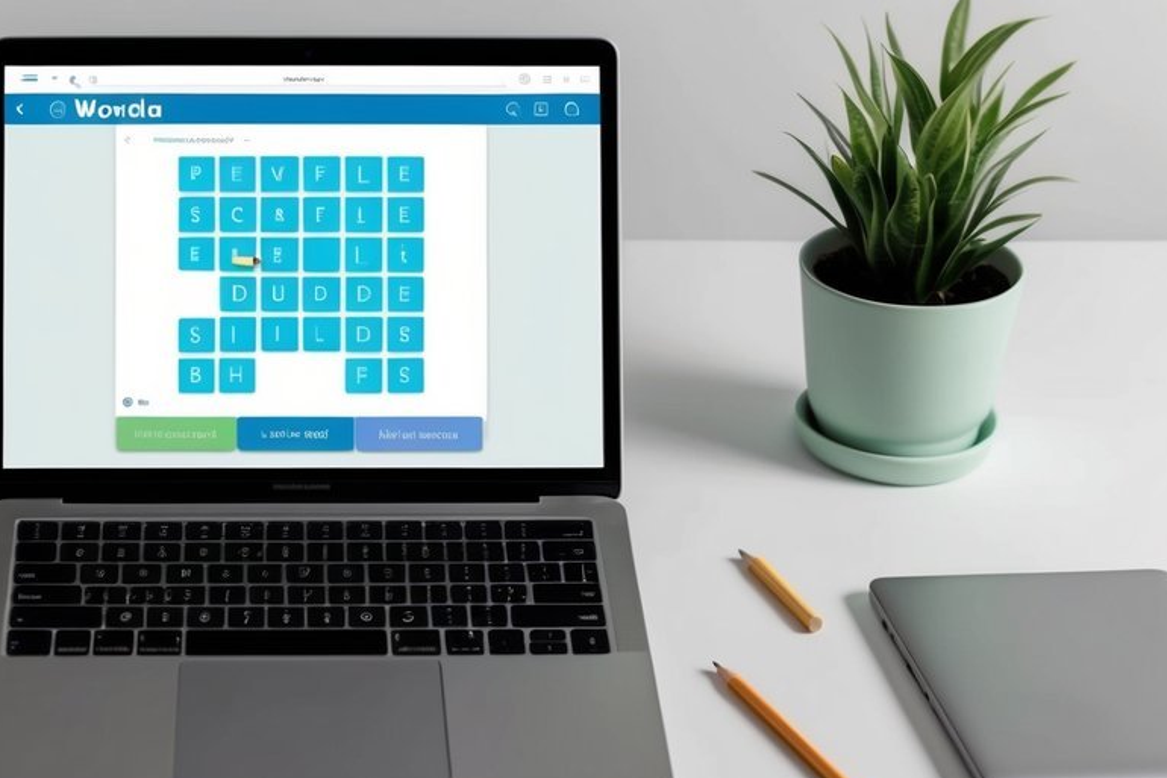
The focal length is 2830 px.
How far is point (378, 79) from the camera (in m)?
1.35
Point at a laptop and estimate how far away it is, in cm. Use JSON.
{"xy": [306, 429], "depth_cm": 134.9}
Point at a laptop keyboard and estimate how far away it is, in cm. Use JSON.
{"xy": [305, 590], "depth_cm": 128.2}
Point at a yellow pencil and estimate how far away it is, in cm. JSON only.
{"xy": [831, 775], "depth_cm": 119.1}
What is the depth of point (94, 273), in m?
1.35
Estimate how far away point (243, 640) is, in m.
1.25
